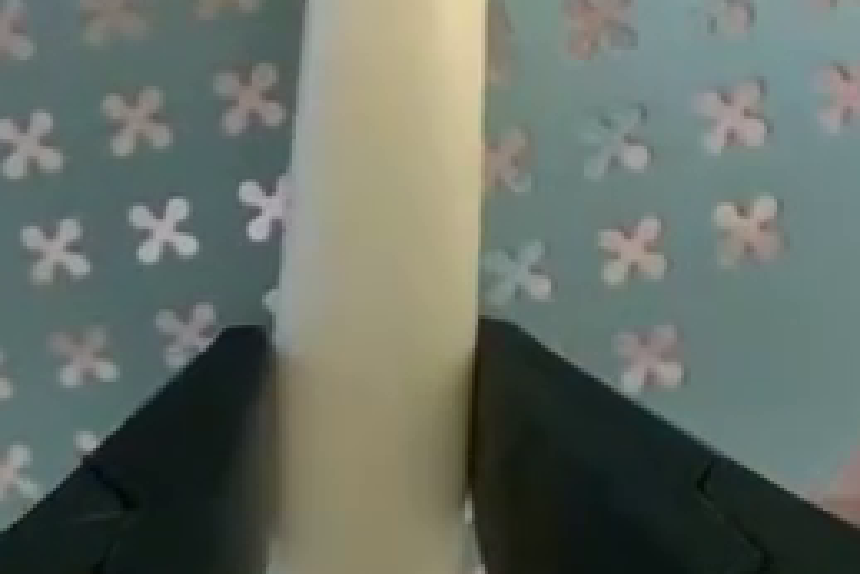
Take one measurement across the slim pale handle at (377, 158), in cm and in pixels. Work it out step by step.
True size ≈ 1.7 cm
Edges: (293, 155), (482, 163)
Apparent size = sqrt((482 - 293)^2 + (163 - 155)^2) = 189 px
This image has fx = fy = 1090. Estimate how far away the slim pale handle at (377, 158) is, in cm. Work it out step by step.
Depth = focal length * true size / apparent size = 1090 * 1.7 / 189 = 9.8 cm
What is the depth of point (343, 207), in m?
0.10
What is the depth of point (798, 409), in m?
0.11
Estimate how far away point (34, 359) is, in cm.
11.0
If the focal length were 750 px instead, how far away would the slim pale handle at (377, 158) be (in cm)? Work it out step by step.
Depth = focal length * true size / apparent size = 750 * 1.7 / 189 = 6.7 cm
